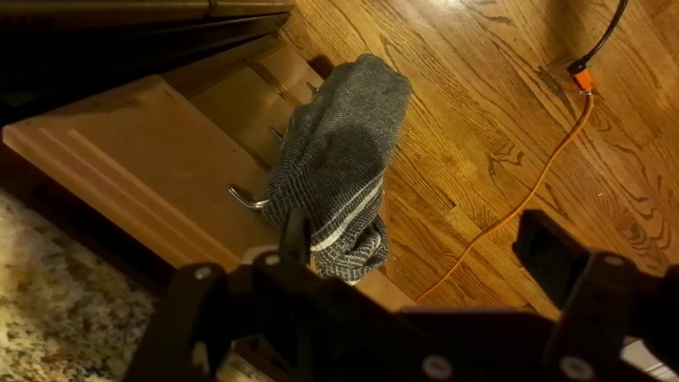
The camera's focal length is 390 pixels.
Depth of the point at <425, 31> minus depth of the point at <72, 324>?
Options: 16.7 inches | 4.0 inches | 34.2 inches | 8.1 inches
34.2 inches
Compute the norm of the vector from the wooden drawer near <154, 164> to the point at <425, 31>.
Options: 17.9 inches | 38.2 inches
38.2 inches
Which one is closer to the lens, the wooden drawer near <154, 164> or the point at <610, 125>, in this image?
Options: the wooden drawer near <154, 164> | the point at <610, 125>
the wooden drawer near <154, 164>
how far away is the point at <594, 49> from the camera in this shot
Options: 153.3 inches | 77.7 inches | 39.4 inches
39.4 inches
I need to know which is nearer the camera, the point at <579, 60> or the point at <389, 323>.
Options: the point at <389, 323> | the point at <579, 60>
the point at <389, 323>
What's the depth of the point at <506, 30> in this frame?
Options: 39.9 inches | 85.4 inches
39.9 inches
